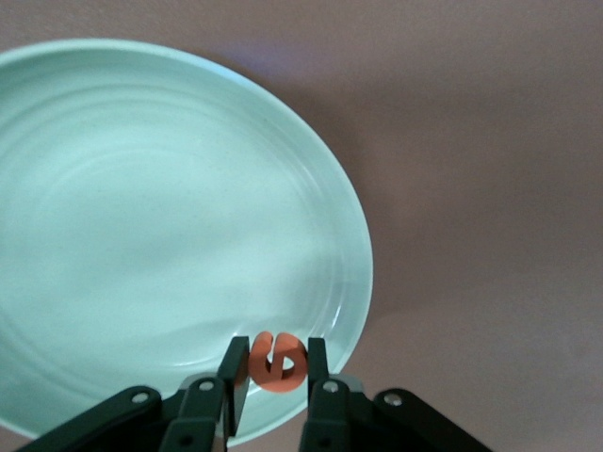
Looking at pixel (541,186) and pixel (245,27), the camera sits closer to pixel (245,27).
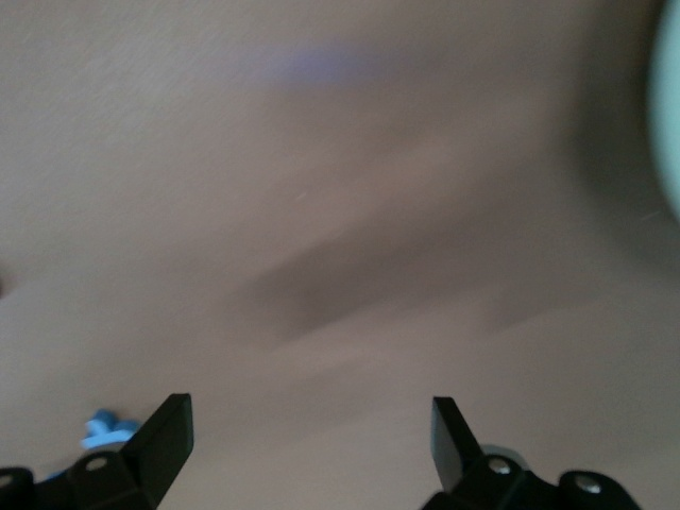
Looking at pixel (27,402) and pixel (109,192), the camera sits closer to pixel (109,192).
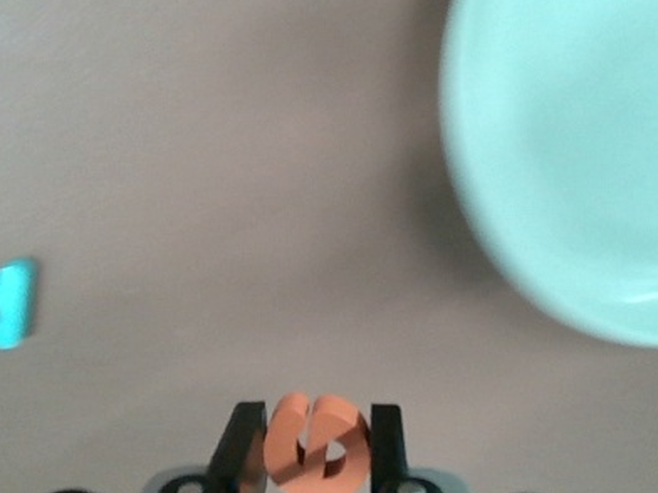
Looking at pixel (556,66) and pixel (536,321), the camera sits closer to pixel (556,66).
